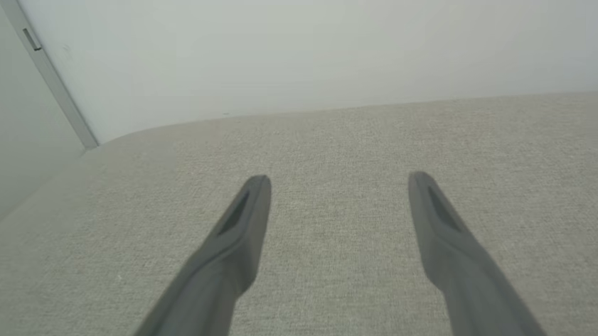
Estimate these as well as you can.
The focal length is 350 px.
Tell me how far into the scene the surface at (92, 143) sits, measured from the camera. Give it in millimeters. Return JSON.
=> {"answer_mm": 746}
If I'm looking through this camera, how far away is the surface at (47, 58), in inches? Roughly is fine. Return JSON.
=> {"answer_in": 26}
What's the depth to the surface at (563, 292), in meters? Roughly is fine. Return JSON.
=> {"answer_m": 0.17}
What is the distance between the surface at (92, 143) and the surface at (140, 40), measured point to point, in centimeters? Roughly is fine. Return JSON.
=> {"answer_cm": 25}
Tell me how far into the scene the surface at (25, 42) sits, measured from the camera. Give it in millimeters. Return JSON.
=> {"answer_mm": 621}
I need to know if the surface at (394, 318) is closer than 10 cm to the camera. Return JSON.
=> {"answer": false}
